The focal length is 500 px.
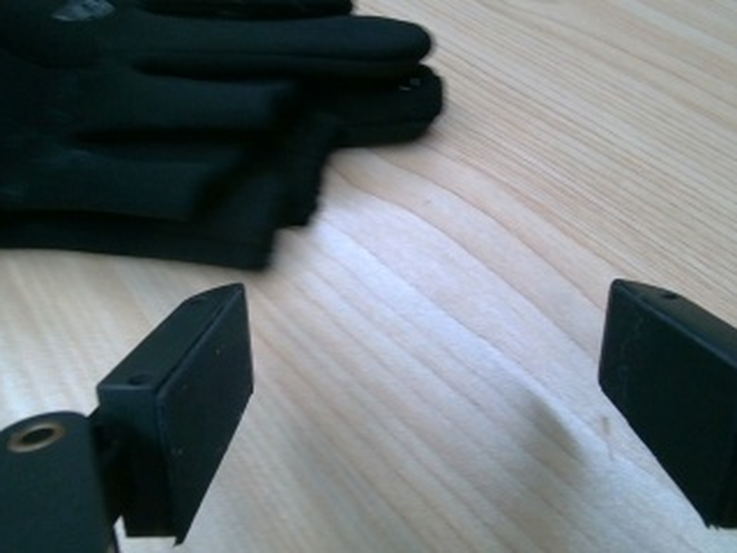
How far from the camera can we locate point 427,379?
0.398 feet

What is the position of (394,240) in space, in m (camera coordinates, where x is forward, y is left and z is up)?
(0.143, -0.008, 0.010)

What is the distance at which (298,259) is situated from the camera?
141mm

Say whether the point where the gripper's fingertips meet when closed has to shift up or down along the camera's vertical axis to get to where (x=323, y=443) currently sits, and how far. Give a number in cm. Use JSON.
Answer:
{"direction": "down", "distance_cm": 3.2}

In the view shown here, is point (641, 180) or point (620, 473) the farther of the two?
point (641, 180)

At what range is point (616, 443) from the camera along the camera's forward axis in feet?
0.365

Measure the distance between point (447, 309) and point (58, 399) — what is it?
9.8cm

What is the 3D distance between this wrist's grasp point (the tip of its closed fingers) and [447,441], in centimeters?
3.2

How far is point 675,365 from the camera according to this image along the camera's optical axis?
74 mm

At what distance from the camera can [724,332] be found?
0.233 feet

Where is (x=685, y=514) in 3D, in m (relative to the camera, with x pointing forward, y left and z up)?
(0.103, -0.067, -0.050)

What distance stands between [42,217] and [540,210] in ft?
0.462

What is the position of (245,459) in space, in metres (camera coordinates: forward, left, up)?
(0.113, 0.028, -0.041)

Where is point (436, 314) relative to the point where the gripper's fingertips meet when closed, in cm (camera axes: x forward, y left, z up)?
(1.8, -0.5, -0.3)

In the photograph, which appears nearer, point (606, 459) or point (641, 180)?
point (606, 459)

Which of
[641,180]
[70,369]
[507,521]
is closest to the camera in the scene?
[507,521]

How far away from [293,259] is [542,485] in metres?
0.084

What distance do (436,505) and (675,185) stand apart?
119mm

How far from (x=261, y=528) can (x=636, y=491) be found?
0.081m

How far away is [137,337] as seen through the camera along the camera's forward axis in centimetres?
13.0

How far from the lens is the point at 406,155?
16.0 cm

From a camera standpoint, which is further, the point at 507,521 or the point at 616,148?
the point at 616,148

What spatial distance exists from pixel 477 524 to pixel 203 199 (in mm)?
103

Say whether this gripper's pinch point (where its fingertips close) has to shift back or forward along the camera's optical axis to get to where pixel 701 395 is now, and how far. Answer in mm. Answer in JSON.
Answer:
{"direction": "back", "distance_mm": 43}

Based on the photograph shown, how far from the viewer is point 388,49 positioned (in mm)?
144

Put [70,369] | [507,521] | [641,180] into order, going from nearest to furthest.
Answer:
1. [507,521]
2. [70,369]
3. [641,180]

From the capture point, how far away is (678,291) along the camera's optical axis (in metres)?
0.131
